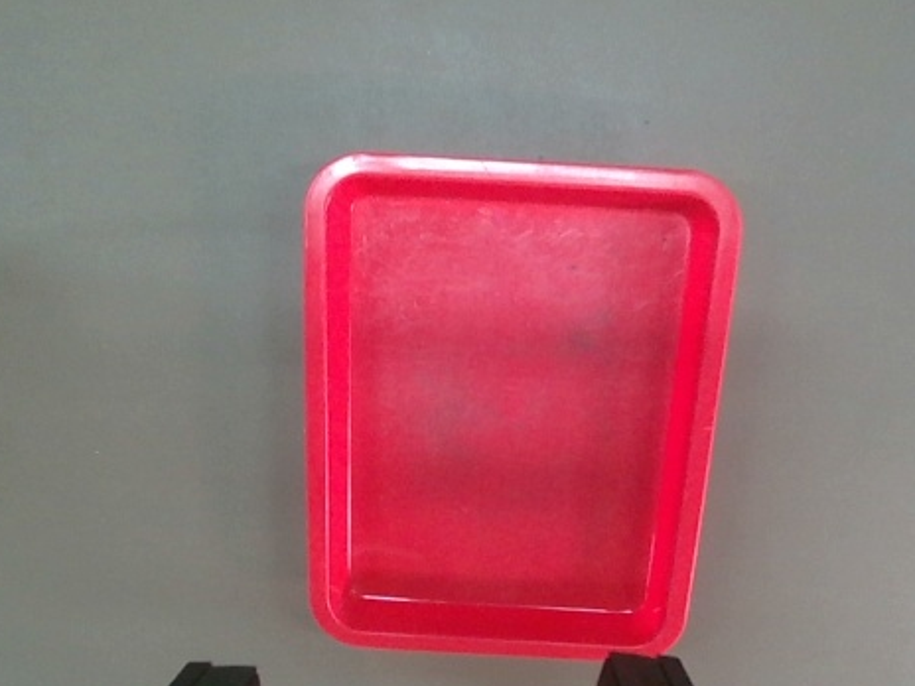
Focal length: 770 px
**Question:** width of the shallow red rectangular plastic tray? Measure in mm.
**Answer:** approx. 264mm

